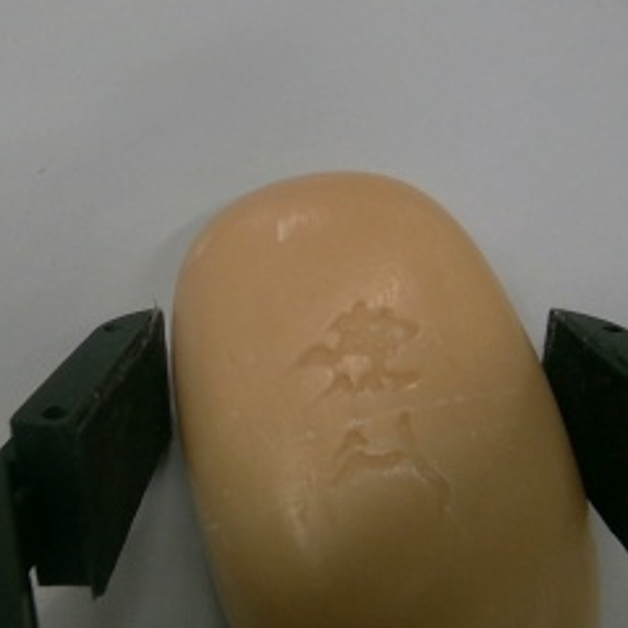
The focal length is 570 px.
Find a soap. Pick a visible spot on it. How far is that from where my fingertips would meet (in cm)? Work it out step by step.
Where the fingertips would meet: at (341, 352), depth ≈ 11.4 cm
Soap: at (383, 474), depth ≈ 6.7 cm
Ahead = object depth - fingertip depth = 6.7 - 11.4 = -4.7 cm
Right of the fingertips ≈ 0.1 cm
Down from the fingertips ≈ 1.1 cm
Straight-line distance = √(ahead² + right² + down²) = √((-4.7)² + 0.1² + 1.1²) = 4.8 cm
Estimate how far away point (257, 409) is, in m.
0.07
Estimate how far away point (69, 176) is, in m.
0.12
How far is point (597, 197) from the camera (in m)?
0.12
